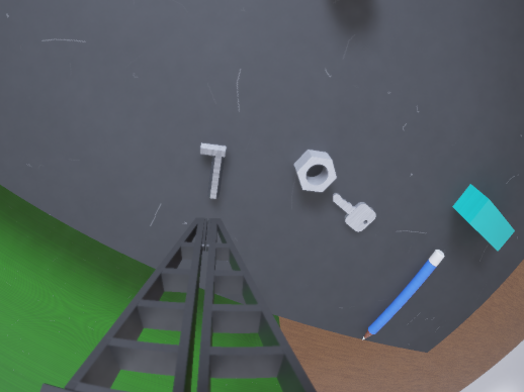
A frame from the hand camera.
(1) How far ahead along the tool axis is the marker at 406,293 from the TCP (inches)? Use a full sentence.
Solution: The forward offset of the marker at 406,293 from the gripper's fingertips along the tool axis is 1.9 in.
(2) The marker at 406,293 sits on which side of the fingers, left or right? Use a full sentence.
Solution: Aligning the TCP with the marker at 406,293 requires a shift to the right.
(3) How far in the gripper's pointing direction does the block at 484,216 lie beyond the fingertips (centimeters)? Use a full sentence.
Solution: For the fingertips to be even with the block at 484,216, the arm must advance 3.1 cm.
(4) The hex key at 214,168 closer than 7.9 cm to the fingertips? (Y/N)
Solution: Y
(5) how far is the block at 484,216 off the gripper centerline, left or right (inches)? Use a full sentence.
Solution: The off-center distance of the block at 484,216 from the gripper centerline is 9.3 in to the right.
